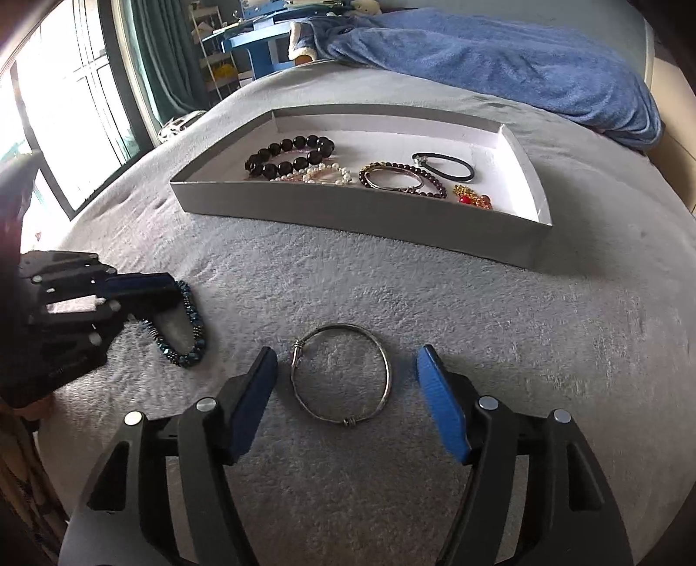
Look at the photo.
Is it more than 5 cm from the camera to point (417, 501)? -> yes
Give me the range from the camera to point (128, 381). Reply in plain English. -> Roughly 11.6 cm.
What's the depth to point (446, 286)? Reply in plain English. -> I'd say 14.2 cm.
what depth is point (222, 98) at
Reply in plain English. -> Close to 156.7 cm.
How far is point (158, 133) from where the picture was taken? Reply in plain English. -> About 136.9 cm from the camera.
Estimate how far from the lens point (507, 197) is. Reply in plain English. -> That's 18.8 cm.
